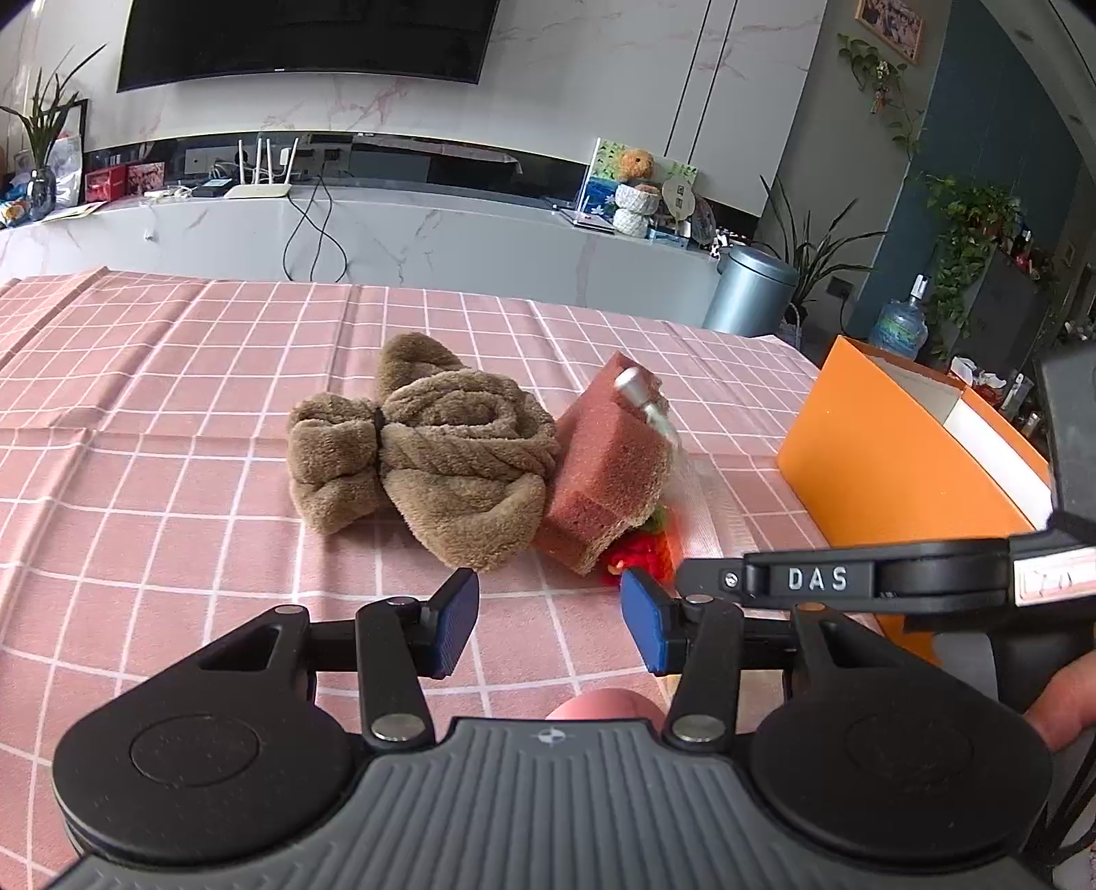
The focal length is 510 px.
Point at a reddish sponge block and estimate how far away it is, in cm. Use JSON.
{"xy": [614, 467], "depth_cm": 20.4}
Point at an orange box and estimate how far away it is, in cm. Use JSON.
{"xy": [892, 452], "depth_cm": 26.3}
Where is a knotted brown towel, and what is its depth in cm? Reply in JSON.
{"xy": [466, 459], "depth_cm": 21.8}
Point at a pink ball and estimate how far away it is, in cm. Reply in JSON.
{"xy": [599, 702], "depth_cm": 14.7}
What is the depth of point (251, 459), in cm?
25.0
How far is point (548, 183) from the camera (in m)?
1.529
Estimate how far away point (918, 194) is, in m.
1.712
